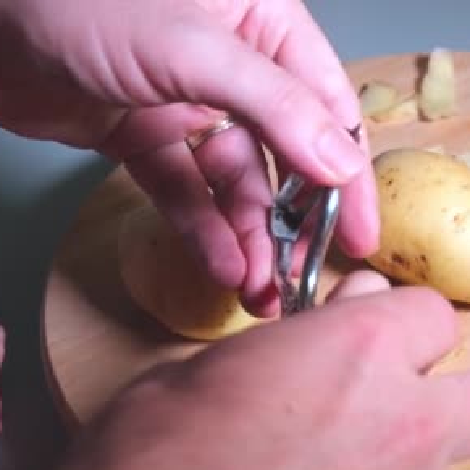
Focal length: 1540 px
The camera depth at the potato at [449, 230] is 663 mm.
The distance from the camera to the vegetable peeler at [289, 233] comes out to 584 mm.
